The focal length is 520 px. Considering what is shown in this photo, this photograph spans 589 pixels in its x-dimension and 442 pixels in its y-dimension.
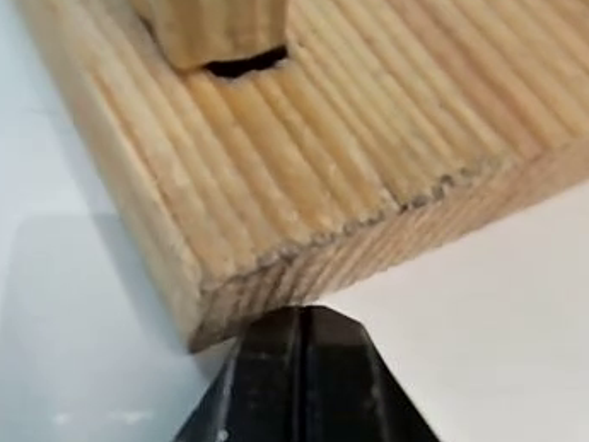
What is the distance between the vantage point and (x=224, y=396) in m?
0.065

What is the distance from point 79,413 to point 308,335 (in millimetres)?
42

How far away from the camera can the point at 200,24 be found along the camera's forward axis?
0.088m

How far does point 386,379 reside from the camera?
0.067 m

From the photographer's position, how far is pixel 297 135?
0.090 meters

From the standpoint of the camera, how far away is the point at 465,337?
102 mm

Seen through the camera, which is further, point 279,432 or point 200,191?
point 200,191

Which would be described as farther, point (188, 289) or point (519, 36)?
point (519, 36)

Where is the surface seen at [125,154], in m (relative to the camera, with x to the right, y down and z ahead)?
(-0.027, -0.010, 0.087)

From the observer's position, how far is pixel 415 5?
4.39 inches

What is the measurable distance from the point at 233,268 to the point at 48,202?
0.154ft

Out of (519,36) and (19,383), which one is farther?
(519,36)

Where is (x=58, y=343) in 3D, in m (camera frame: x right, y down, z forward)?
(-0.041, 0.022, 0.090)

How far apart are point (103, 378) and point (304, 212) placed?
0.148 ft

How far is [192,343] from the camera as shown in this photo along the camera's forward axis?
89 millimetres

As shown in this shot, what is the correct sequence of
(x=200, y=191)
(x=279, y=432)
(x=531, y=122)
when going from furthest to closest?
(x=531, y=122) > (x=200, y=191) > (x=279, y=432)

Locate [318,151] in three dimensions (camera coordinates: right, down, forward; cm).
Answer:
(0.4, -1.1, 8.9)

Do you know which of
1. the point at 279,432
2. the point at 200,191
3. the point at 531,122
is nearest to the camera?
the point at 279,432

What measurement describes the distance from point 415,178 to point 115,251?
0.057 m

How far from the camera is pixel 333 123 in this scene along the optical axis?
93 mm

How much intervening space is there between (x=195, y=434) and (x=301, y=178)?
4.3 centimetres

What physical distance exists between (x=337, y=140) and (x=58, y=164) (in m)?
0.056

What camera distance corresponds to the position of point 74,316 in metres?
0.093
